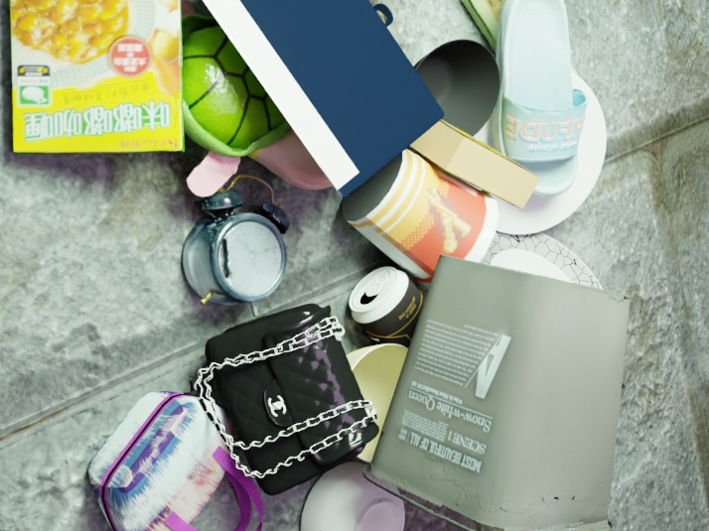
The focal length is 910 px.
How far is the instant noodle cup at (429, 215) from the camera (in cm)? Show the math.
Edge pixels: (376, 173), (480, 261)
Actual size ≈ 14.2 cm
Apparent size = √((480 − 376)² + (261 − 173)²) = 136 px
Distance from the camera = focal length × actual size ÷ apparent size = 910 × 14.2 ÷ 136 = 95.0 cm
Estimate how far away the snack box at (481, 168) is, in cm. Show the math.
Edge pixels: (422, 133), (531, 195)
Actual size ≈ 13.4 cm
Apparent size = √((531 − 422)² + (195 − 133)²) = 125 px
Distance from the camera = focal length × actual size ÷ apparent size = 910 × 13.4 ÷ 125 = 97.6 cm
